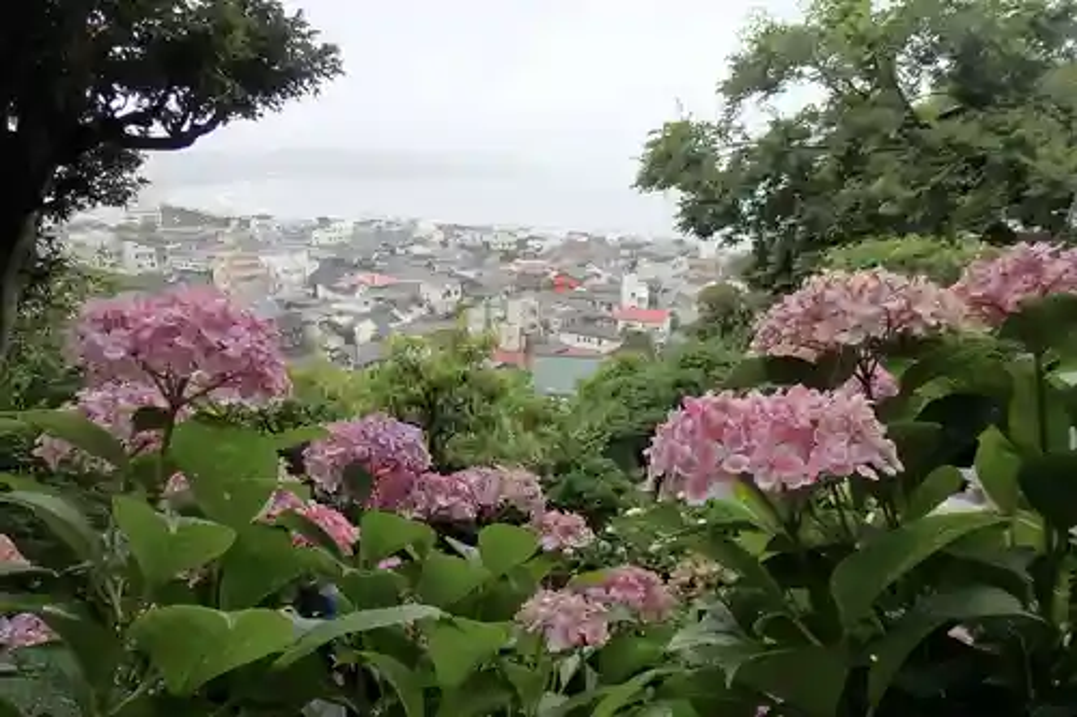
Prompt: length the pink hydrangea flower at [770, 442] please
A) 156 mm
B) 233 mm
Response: A) 156 mm

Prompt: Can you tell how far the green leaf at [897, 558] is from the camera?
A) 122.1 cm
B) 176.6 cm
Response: A) 122.1 cm

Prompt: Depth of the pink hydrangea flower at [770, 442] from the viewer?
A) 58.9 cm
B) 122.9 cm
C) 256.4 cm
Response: B) 122.9 cm

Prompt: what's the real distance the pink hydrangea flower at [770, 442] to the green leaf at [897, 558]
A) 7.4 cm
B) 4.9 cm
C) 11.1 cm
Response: C) 11.1 cm

